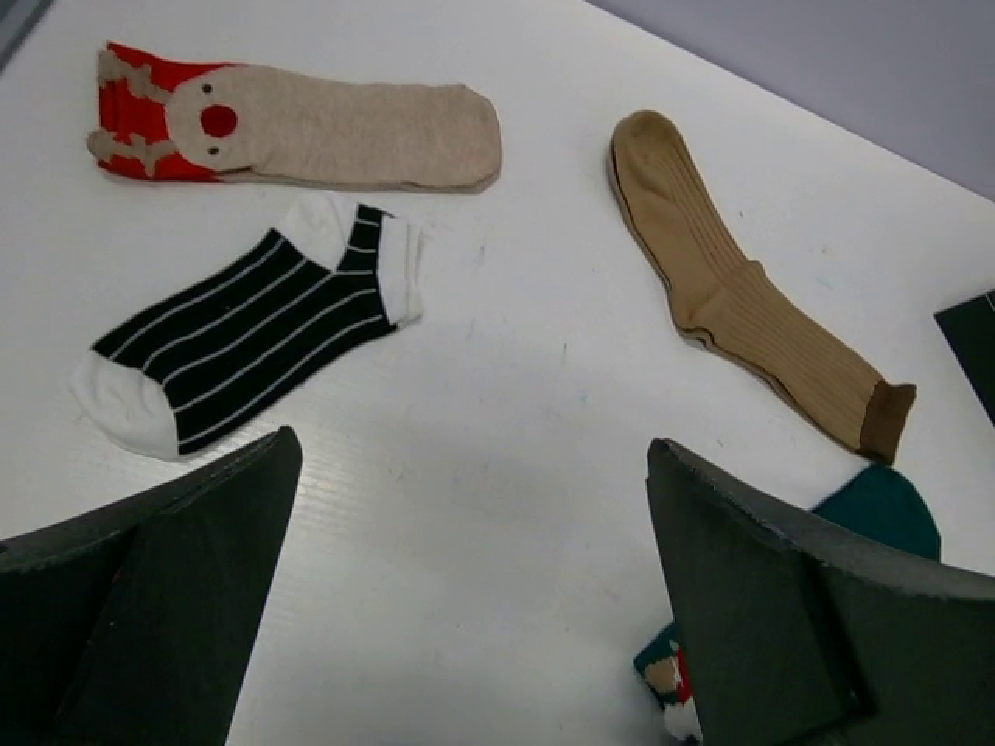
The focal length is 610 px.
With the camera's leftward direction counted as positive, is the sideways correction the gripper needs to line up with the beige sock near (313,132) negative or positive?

positive

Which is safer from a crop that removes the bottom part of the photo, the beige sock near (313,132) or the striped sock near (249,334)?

the beige sock

